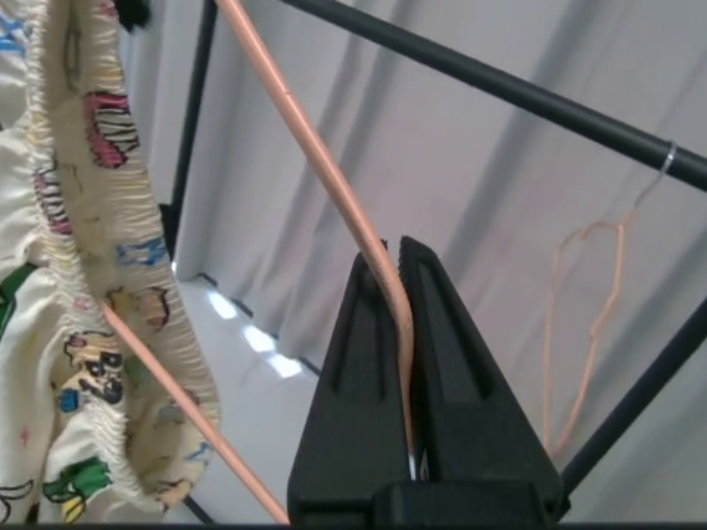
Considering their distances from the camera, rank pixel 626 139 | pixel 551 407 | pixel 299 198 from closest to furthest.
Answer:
pixel 626 139, pixel 551 407, pixel 299 198

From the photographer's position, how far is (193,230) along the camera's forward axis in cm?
179.1

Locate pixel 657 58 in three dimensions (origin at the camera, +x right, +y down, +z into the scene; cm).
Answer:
(53.1, -36.2, 82.7)

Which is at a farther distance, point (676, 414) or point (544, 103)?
point (676, 414)

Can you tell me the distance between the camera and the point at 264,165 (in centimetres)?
153.9

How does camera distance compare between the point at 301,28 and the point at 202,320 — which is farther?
the point at 202,320

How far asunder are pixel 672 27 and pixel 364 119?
0.668 meters

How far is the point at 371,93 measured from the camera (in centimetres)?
119.0

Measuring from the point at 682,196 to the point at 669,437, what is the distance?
1.660 feet

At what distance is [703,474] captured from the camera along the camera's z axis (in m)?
0.962

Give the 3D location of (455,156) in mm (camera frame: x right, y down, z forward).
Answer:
(236, -251, 1108)

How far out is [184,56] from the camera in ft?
5.005

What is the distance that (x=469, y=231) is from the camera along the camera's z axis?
1.144 meters

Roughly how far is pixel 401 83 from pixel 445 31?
15.1cm

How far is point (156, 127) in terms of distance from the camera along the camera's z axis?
67.03 inches

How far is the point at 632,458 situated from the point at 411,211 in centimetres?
75.2

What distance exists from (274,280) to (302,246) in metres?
0.203

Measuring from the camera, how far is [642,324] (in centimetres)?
95.1

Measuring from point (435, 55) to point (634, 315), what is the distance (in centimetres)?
69.5

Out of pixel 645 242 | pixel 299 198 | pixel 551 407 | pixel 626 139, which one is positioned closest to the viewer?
pixel 626 139

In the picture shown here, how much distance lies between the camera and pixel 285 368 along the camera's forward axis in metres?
1.632

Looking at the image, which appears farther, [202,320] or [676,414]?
[202,320]

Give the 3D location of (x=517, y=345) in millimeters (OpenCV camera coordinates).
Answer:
(398, 195, 1158)
